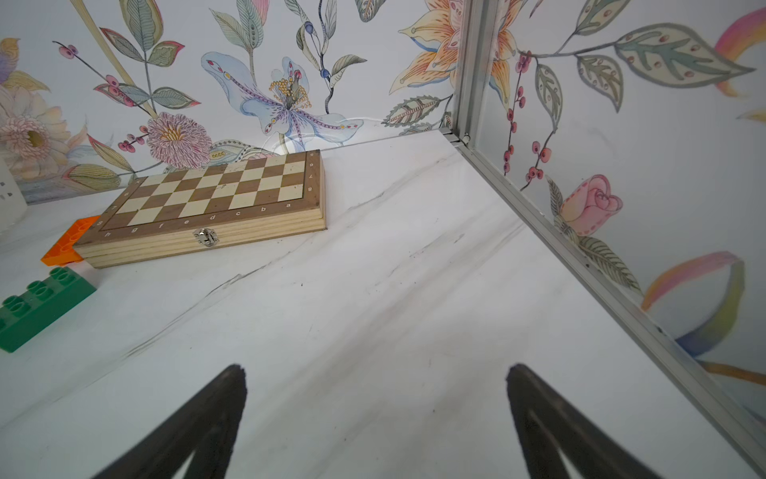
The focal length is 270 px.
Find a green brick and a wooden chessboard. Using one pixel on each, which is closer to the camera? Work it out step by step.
Green brick: pixel (54, 295), depth ≈ 23.2 cm
Wooden chessboard: pixel (259, 198), depth ≈ 29.0 cm
Comparison: 23.2 < 29.0
Answer: green brick
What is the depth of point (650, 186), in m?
0.222
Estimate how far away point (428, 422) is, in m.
0.160
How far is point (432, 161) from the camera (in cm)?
37.0
